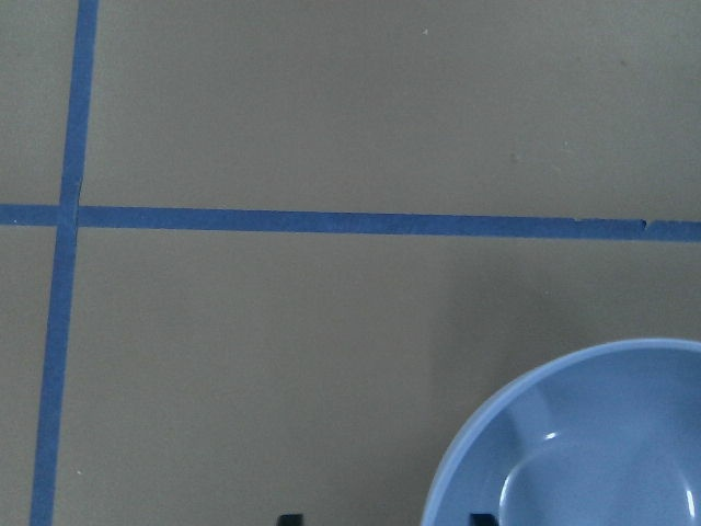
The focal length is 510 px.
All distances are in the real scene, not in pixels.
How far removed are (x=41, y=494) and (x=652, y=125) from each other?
0.326 metres

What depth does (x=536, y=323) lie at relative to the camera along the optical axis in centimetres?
23.0

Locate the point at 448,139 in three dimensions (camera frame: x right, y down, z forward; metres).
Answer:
(0.046, -0.059, 0.239)

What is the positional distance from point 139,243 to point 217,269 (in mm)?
38

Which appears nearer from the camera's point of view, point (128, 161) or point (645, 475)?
point (645, 475)

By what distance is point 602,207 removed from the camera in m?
0.235

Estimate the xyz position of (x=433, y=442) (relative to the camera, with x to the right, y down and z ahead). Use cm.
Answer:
(3.7, 7.8, 22.5)

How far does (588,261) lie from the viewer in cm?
23.3

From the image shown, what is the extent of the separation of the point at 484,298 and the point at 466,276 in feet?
0.042

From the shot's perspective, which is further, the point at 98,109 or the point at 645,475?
the point at 98,109

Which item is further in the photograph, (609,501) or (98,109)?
(98,109)

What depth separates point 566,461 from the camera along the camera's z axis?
21.6 cm

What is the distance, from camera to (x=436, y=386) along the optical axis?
0.746 ft

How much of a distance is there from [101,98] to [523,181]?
0.666 ft

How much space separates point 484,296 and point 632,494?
0.338 ft

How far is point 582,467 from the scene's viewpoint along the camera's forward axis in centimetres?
21.6

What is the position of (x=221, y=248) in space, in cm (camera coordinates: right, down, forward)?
(-5.9, -0.8, 23.4)

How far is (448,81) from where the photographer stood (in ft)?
0.793

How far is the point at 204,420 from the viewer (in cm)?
22.6

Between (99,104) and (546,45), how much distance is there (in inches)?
8.47

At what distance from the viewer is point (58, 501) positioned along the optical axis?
223 millimetres
